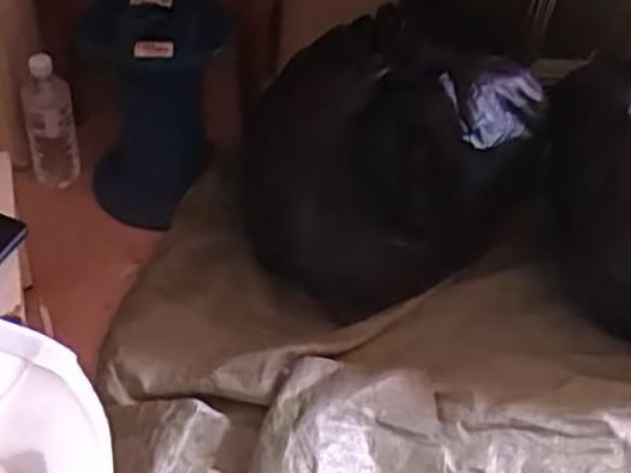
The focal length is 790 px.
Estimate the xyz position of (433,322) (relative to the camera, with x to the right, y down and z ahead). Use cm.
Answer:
(15.4, 11.3, 105.8)

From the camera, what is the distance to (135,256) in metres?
1.066

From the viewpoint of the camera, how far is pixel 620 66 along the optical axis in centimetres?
110.1

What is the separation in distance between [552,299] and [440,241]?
0.174m

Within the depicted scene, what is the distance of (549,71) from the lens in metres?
1.290

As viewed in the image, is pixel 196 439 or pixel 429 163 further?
pixel 429 163

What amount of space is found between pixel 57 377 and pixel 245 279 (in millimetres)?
521

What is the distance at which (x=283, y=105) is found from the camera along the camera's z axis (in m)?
1.015

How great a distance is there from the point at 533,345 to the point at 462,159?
28.5cm

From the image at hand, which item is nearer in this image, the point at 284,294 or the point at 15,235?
the point at 15,235

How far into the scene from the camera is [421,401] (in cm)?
95.7

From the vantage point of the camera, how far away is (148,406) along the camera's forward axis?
2.826 feet

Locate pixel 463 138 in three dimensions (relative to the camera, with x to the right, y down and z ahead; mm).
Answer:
(167, -112, 910)

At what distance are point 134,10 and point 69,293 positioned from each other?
0.383m

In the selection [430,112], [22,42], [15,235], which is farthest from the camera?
[22,42]

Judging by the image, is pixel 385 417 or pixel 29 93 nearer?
pixel 385 417

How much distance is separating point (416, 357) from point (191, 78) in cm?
45.2

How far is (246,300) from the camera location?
1.050m

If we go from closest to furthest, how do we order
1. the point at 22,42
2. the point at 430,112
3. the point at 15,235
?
the point at 15,235 < the point at 430,112 < the point at 22,42

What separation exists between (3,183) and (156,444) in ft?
1.103

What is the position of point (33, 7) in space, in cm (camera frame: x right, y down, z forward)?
(-38.1, -30.9, 103.2)

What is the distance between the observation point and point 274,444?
86.0 cm

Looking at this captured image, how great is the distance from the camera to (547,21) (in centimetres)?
124.4
